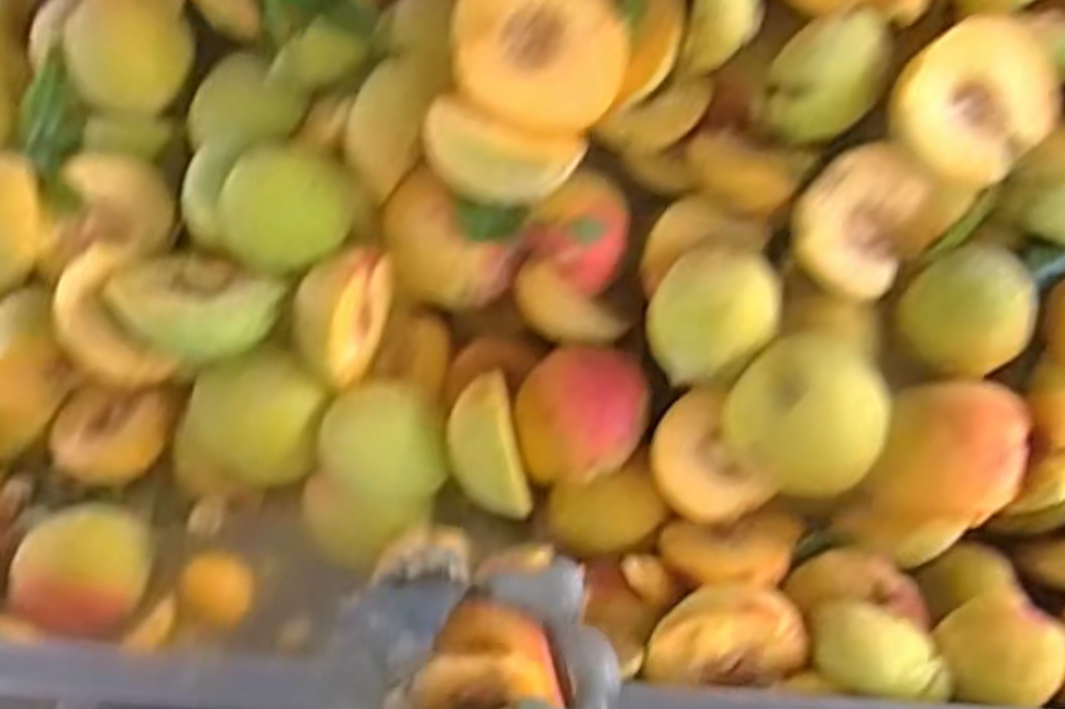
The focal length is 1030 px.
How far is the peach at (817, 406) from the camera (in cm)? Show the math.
Edges: (721, 416), (891, 416)
True span ≈ 7.6 cm
Apparent span = 891 - 721 = 170 px
Distance = focal length * true span / apparent span = 1030 * 7.6 / 170 = 46.0 cm
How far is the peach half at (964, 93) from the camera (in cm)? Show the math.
Edges: (914, 160), (1042, 39)
True span ≈ 7.5 cm
Apparent span = sqrt((1042 - 914)^2 + (160 - 39)^2) = 176 px
Distance = focal length * true span / apparent span = 1030 * 7.5 / 176 = 43.9 cm
